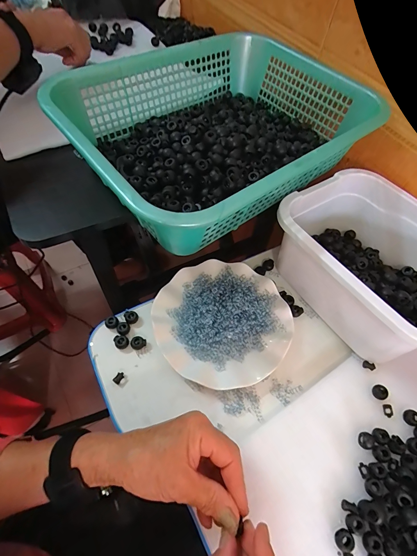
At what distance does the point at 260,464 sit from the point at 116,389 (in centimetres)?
19.0

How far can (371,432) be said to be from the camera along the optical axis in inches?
13.53

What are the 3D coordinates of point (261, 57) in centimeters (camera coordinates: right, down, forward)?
(8.9, -37.2, 49.1)

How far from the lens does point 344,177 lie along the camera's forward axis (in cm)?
42.8

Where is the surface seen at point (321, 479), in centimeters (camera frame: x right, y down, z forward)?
(12.4, 22.1, 31.9)

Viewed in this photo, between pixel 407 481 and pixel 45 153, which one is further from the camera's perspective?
pixel 45 153

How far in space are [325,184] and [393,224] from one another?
0.125m

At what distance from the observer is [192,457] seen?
9.90 inches

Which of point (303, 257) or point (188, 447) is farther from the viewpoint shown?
point (303, 257)

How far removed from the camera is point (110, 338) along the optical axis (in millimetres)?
394

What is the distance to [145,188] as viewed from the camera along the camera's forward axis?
0.365 meters

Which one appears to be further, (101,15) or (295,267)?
(101,15)

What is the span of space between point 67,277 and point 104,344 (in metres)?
0.916

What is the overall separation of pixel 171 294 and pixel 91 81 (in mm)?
307

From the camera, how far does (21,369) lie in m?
1.017

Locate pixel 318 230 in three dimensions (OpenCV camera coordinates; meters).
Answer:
(0.194, -0.084, 0.514)

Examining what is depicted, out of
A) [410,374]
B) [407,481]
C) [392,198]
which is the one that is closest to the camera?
[407,481]

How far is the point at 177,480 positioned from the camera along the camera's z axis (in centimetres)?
24.1

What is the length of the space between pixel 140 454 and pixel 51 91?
40.6cm

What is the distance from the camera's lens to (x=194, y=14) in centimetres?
70.5

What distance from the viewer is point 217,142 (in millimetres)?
374

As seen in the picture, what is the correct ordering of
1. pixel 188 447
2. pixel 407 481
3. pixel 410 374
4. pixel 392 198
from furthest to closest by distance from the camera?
pixel 392 198
pixel 410 374
pixel 407 481
pixel 188 447

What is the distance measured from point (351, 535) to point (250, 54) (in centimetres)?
66.6
